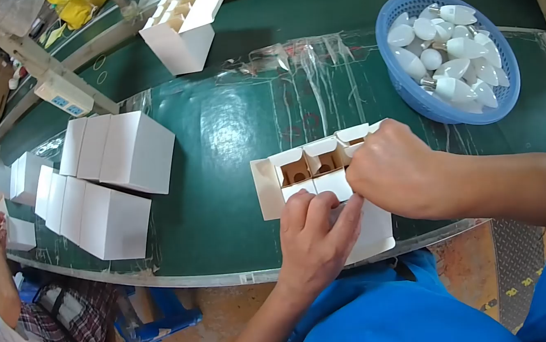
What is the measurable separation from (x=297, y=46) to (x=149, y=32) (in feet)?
0.959

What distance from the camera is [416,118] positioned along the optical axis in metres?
0.385

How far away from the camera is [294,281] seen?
0.866 ft

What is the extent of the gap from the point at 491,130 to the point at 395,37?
26.9 centimetres

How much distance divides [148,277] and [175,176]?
210 millimetres

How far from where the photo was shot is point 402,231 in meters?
0.352

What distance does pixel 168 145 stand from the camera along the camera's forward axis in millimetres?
438

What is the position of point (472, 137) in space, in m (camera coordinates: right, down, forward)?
(0.364, -0.054, 0.353)

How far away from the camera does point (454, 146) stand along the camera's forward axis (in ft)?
1.179

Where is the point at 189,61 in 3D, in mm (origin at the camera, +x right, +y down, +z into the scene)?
(-173, -213, 452)

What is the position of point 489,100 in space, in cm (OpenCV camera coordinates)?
(35.2, -10.8, 28.6)

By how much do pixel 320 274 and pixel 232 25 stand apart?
0.612 meters

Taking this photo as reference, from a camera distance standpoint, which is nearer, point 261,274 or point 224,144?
point 261,274

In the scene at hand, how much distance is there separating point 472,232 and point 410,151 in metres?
1.190

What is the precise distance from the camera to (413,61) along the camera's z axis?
0.316 metres

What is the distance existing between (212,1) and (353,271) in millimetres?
531

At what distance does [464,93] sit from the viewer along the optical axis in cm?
29.8

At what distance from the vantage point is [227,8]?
55.5 centimetres

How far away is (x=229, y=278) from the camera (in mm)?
395
